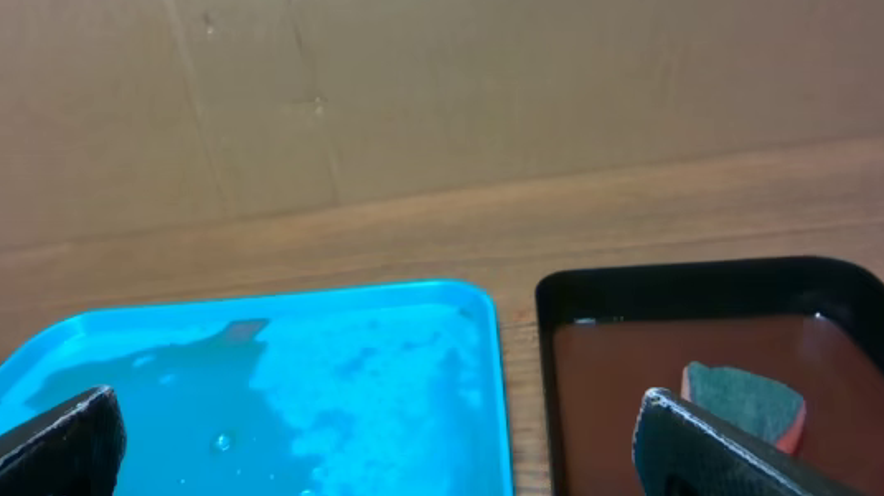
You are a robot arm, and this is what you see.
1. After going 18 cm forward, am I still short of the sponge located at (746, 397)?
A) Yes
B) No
B
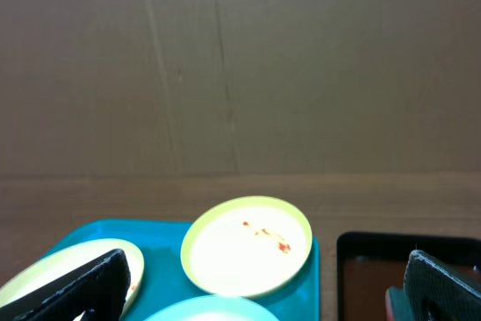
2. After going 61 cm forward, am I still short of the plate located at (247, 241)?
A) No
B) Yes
A
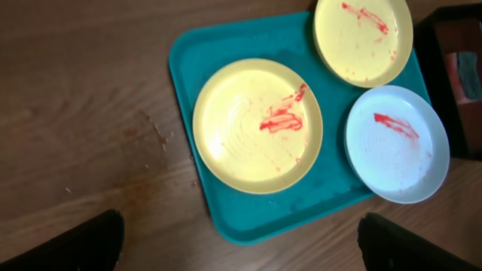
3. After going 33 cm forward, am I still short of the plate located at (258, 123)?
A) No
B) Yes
A
